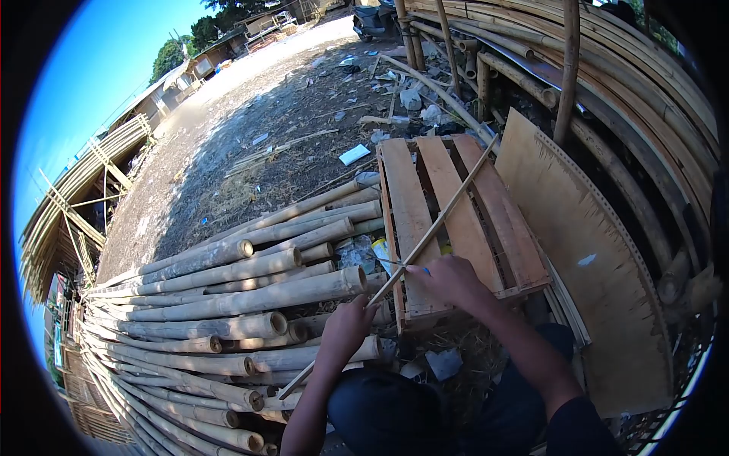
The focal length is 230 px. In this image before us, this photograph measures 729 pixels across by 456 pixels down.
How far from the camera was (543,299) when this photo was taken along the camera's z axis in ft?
2.05

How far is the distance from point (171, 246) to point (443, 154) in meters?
2.38

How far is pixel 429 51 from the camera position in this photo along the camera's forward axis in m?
2.12

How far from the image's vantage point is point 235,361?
1.806 ft

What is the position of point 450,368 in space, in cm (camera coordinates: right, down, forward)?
(24.4, 45.4, 60.0)

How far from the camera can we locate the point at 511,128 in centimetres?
78.2

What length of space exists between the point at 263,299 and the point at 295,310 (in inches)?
13.76

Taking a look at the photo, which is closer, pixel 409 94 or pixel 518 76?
pixel 518 76

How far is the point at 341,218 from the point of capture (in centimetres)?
99.4

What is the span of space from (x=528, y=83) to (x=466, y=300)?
0.90 meters

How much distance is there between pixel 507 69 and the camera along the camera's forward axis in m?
0.75

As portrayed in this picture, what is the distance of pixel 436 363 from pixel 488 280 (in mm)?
381

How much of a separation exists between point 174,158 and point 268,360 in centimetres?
478.8

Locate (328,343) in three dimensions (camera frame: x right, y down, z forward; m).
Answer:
(-0.071, 0.192, 0.336)

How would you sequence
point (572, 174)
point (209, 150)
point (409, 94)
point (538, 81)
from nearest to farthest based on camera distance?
point (572, 174) → point (538, 81) → point (409, 94) → point (209, 150)

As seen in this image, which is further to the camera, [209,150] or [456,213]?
[209,150]

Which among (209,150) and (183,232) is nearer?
(183,232)

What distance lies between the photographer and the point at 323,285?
0.64m

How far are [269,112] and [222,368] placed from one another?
2882mm

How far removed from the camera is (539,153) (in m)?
0.66

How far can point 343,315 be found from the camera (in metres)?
0.37

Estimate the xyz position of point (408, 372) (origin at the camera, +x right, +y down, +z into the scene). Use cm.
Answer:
(11.4, 47.3, 63.1)

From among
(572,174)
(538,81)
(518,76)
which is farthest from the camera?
(518,76)
